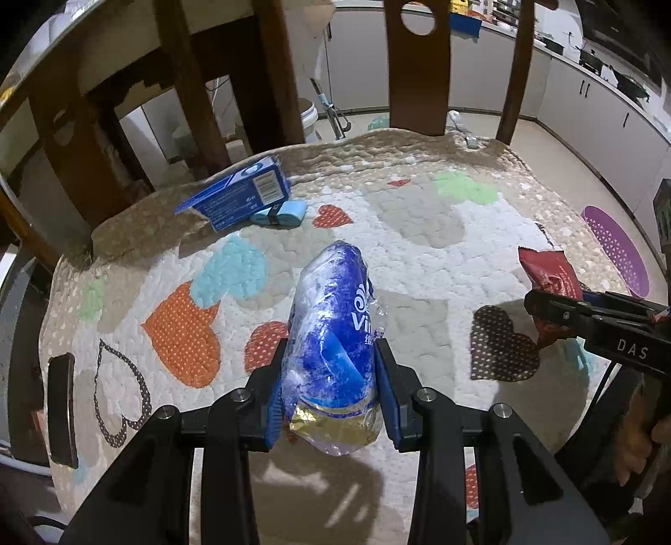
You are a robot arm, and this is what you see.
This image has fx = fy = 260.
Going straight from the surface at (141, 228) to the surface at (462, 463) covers 0.396 metres.
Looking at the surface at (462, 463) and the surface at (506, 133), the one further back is the surface at (506, 133).
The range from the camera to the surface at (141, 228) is 0.280 metres.
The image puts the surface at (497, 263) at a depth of 0.228 metres.
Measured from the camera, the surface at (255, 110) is 0.252 metres away.
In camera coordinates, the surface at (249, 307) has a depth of 0.224 metres.
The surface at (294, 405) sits 0.080 metres from the camera.
